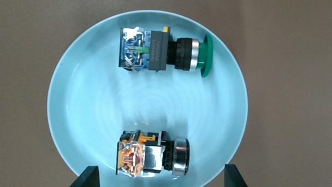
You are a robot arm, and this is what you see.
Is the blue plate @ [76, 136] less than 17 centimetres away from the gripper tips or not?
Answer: Yes
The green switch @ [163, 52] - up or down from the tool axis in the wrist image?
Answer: Up
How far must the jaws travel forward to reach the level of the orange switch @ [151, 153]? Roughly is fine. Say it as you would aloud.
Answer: Three centimetres
